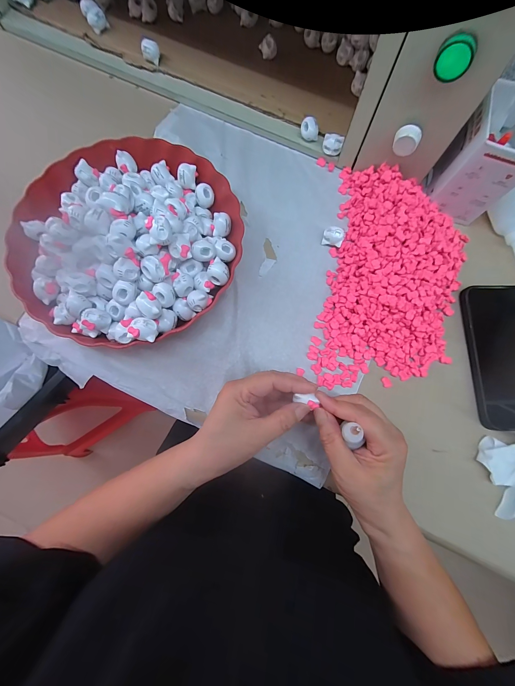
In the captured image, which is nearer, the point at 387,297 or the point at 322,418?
the point at 322,418

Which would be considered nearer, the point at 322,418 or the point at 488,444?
the point at 322,418

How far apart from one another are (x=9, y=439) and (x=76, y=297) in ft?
1.336

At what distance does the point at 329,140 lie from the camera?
0.346 metres

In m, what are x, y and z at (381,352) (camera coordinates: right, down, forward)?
(0.139, 0.011, 0.306)

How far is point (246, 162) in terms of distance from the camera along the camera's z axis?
1.212ft

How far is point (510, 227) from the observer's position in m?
0.335

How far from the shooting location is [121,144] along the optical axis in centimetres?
31.7

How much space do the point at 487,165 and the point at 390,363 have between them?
0.733 feet

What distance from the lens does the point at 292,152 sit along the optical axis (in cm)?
37.3

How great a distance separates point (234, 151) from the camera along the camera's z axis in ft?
1.226

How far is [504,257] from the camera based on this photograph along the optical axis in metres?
0.343

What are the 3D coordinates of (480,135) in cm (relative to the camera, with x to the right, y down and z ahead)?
(22.1, -20.6, 26.9)

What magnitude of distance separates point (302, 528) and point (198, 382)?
0.815 feet

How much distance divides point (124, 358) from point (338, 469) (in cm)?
24.6

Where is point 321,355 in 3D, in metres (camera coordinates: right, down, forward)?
(0.073, 0.014, 0.309)

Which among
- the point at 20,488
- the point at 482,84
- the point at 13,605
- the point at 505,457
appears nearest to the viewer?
the point at 13,605

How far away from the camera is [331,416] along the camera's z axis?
0.241m

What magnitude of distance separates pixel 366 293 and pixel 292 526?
31.7cm

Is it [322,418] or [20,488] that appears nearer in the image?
[322,418]

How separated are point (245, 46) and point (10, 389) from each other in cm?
63.6

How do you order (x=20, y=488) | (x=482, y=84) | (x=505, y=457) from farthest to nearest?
(x=20, y=488)
(x=505, y=457)
(x=482, y=84)

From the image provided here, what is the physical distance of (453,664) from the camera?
0.219 meters
